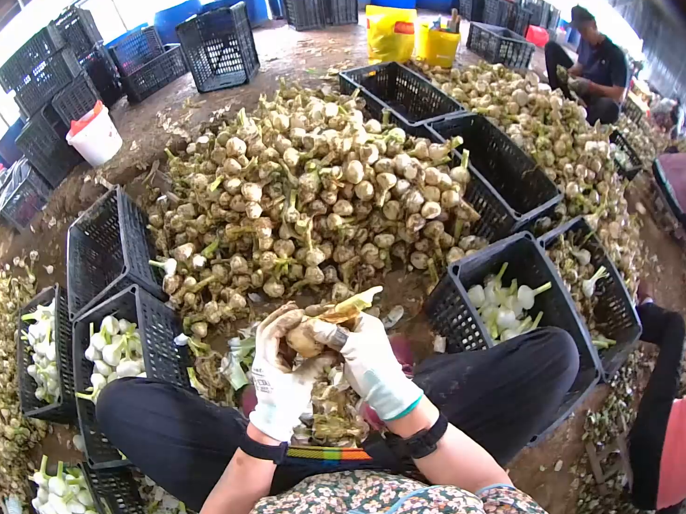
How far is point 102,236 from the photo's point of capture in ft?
2.85

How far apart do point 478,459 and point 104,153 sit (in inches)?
65.86

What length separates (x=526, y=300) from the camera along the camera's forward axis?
0.65 meters

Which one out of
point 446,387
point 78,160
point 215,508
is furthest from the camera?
point 78,160

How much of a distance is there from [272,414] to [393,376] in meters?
0.15

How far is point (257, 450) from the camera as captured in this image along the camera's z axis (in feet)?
0.89

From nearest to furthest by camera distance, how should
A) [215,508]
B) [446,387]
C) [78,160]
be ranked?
[215,508] < [446,387] < [78,160]

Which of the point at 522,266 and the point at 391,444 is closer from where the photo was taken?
the point at 391,444

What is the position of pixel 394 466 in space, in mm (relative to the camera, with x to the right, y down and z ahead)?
(75, 275, 302)

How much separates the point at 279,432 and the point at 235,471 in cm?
7.8

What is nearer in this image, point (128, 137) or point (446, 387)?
point (446, 387)

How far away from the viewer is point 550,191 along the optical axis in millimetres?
791

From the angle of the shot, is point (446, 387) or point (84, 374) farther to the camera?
point (84, 374)

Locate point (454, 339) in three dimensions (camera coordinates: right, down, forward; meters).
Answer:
(0.285, 0.201, 0.665)

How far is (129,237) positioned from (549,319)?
1.23 metres

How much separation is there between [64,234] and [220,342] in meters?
1.14

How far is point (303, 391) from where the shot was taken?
303 millimetres

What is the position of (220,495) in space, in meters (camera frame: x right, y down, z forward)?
(-0.141, 0.287, 0.233)

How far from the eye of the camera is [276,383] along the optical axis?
0.966 ft

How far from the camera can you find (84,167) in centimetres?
101.3

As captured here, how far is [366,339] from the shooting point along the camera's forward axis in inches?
12.31

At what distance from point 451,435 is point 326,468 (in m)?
0.30

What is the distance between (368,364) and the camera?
290 mm
